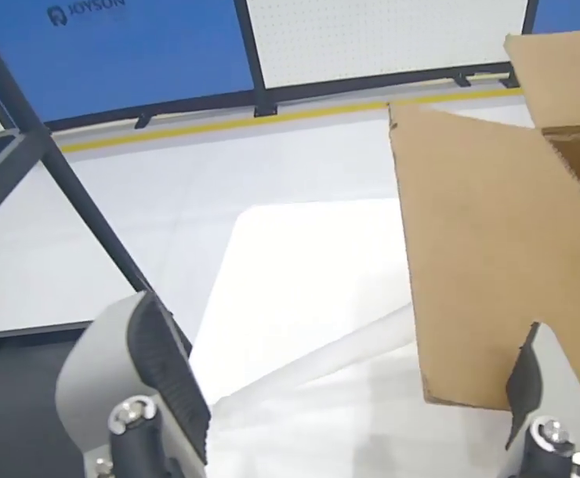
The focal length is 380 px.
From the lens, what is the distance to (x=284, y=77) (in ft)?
7.338

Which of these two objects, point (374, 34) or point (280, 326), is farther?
point (374, 34)

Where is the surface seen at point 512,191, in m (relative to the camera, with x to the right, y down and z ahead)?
(0.123, -0.028, 0.202)

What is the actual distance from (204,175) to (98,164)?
0.671m

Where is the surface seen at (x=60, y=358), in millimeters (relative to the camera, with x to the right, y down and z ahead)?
(-407, 210, 674)

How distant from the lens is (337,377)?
31.9cm

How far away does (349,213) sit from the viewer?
49.1 cm

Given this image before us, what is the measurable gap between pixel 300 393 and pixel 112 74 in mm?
2375

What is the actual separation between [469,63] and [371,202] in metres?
2.064

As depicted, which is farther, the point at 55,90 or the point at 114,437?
the point at 55,90

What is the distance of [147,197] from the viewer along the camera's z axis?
1.847 m

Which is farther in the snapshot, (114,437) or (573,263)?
(573,263)

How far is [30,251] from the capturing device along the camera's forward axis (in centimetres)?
167.8

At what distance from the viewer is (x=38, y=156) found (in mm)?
466

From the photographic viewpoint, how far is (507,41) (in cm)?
32.8

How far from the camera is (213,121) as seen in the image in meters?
2.337

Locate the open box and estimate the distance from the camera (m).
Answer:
(512,266), 0.158 m

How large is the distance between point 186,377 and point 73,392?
3.2cm
